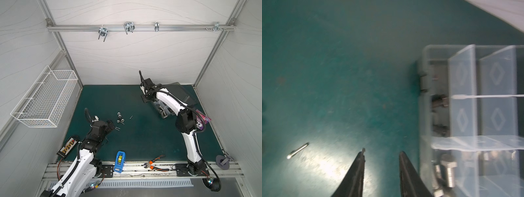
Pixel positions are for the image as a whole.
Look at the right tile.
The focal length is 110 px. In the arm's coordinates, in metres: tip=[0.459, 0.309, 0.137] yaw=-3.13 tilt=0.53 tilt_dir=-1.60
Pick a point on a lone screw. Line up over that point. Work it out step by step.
Lone screw: at (297, 150)
Spot straight below the gripper: (376, 127)
Gap right in the picture ≈ -0.147 m
Gap up in the picture ≈ -0.037 m
Picture right, in the arm's axes = (cos(yaw), sin(yaw)) = (cos(-3.13), sin(-3.13)) = (-1.000, -0.012)
Picture up, in the arm's axes = (-sin(yaw), cos(yaw)) = (0.012, -1.000)
Move = gap right * picture right + gap up * picture up = -0.147 * (-1.000, -0.012) + (-0.037) * (0.012, -1.000) = (0.147, 0.039) m
Goal = tip + move = (0.459, 0.309) + (0.147, 0.039) = (0.606, 0.348) m
Distance to move = sqrt(0.147^2 + 0.039^2) = 0.152 m
Lined up before the move (within 0.02 m)? 0.152 >= 0.02, so no
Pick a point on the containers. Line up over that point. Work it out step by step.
Containers: at (466, 102)
Spot straight below the gripper: (376, 127)
Gap right in the picture ≈ 0.138 m
Gap up in the picture ≈ 0.045 m
Picture right, in the arm's axes = (cos(yaw), sin(yaw)) = (cos(-3.13), sin(-3.13)) = (-1.000, -0.012)
Picture up, in the arm's axes = (-sin(yaw), cos(yaw)) = (0.012, -1.000)
Move = gap right * picture right + gap up * picture up = 0.138 * (-1.000, -0.012) + 0.045 * (0.012, -1.000) = (-0.137, -0.047) m
Goal = tip + move = (0.459, 0.309) + (-0.137, -0.047) = (0.322, 0.262) m
Distance to move = sqrt((-0.137)^2 + (-0.047)^2) = 0.145 m
Lined up before the move (within 0.02 m)? 0.145 >= 0.02, so no
